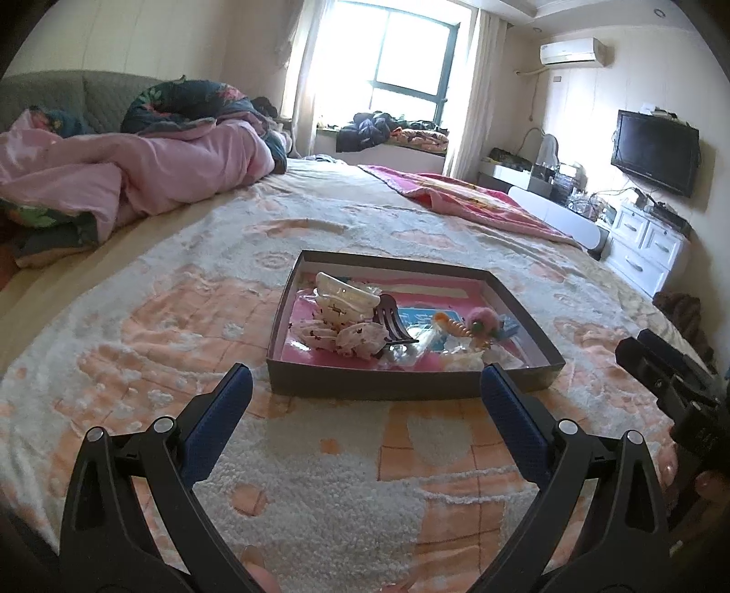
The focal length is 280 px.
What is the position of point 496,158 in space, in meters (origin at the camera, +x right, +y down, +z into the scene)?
(1.474, -1.484, 2.642)

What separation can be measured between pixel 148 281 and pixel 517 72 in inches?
147.57

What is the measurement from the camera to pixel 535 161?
8.290ft

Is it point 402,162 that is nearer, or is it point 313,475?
point 313,475

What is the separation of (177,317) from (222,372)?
0.113 metres

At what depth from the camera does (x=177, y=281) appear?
1.093 feet

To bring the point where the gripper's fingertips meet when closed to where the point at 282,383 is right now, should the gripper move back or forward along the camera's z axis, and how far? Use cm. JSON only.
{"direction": "forward", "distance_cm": 8.3}

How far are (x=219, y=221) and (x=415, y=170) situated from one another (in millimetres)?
2625

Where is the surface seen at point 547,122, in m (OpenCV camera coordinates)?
(1.915, -1.762, 2.068)

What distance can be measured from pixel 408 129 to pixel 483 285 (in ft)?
9.155

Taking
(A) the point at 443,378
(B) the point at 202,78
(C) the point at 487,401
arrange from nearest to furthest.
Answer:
(C) the point at 487,401, (A) the point at 443,378, (B) the point at 202,78

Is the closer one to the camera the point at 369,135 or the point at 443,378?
the point at 443,378

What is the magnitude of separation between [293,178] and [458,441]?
1.114m

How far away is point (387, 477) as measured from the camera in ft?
0.540

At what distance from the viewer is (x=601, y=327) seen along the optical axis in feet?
1.316

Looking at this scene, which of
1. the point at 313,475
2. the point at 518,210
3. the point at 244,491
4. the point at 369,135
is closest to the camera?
the point at 244,491

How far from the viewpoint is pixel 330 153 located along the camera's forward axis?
101.48 inches

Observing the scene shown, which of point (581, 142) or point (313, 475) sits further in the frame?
point (581, 142)

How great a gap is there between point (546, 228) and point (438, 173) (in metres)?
1.982

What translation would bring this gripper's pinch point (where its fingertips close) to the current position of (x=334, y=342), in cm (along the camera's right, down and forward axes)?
(-2.6, 1.0, 11.4)

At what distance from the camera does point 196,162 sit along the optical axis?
0.572 m

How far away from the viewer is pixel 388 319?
1.017 feet

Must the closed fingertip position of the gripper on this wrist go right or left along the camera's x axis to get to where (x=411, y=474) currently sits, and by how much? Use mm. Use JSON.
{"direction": "right", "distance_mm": 34}

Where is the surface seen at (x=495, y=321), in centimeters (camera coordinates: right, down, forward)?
(14.6, 3.4, 28.7)

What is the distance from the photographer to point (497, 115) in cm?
243.0

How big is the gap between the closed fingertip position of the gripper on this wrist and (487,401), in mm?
60

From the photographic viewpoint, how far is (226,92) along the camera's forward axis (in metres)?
0.957
